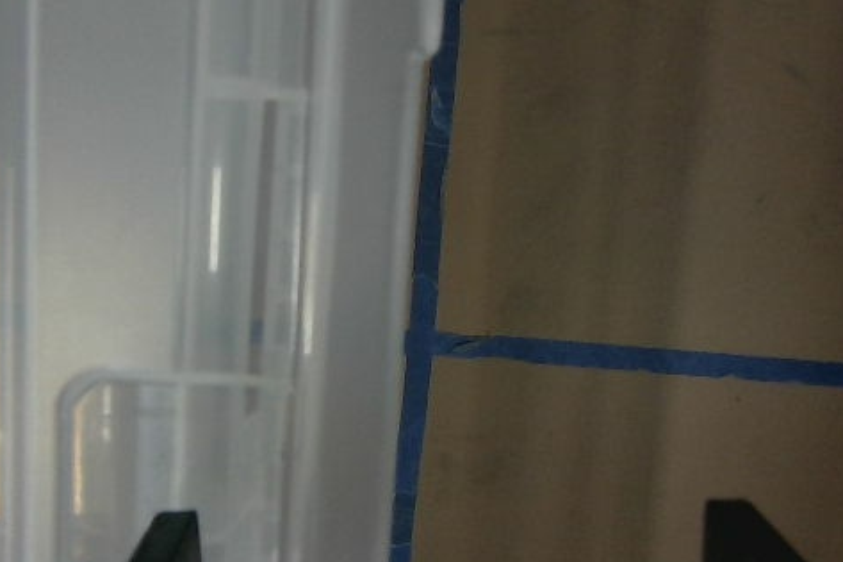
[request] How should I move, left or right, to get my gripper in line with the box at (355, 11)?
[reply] left
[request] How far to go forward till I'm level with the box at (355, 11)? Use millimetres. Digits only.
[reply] 120
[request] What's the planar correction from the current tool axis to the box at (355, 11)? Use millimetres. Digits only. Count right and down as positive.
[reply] (-22, -114)
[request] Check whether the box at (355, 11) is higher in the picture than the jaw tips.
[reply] yes
